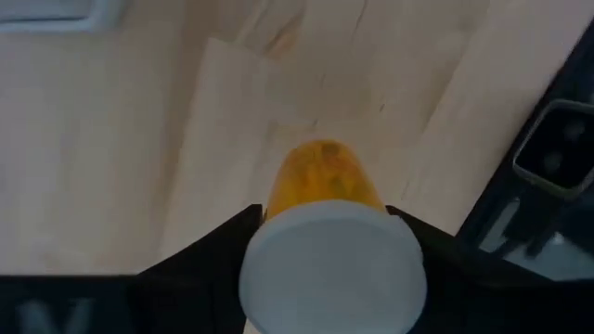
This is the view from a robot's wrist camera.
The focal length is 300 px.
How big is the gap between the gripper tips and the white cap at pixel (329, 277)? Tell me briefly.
The white cap at pixel (329, 277) lies roughly 40 millimeters from the fingertips.
